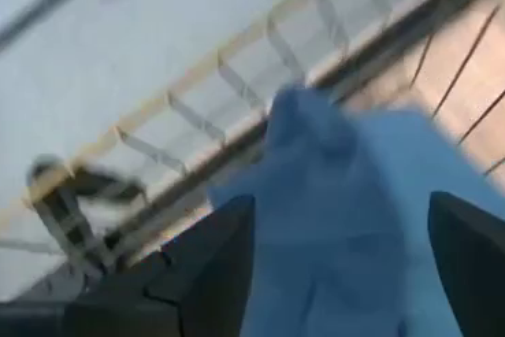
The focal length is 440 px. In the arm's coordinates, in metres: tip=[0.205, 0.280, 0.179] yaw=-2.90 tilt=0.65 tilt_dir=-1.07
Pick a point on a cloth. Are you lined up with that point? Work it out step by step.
Cloth: at (346, 304)
Where the gripper would land if it went straight down: (363, 230)
Error right in the image ≈ -0.011 m
Error up in the image ≈ -0.034 m
Image right, in the arm's axes = (cos(yaw), sin(yaw)) = (cos(-2.90), sin(-2.90)) = (-0.971, -0.239)
Image up, in the arm's axes = (-sin(yaw), cos(yaw)) = (0.239, -0.971)
Move = error right · image right + error up · image up = -0.011 · (-0.971, -0.239) + (-0.034) · (0.239, -0.971) = (0.003, 0.036) m
New position = tip + move = (0.205, 0.280) + (0.003, 0.036) = (0.208, 0.316) m
Length of the move = √(0.003² + 0.036²) = 0.036 m
Lined up (within 0.02 m)? 0.036 ≥ 0.02, so no
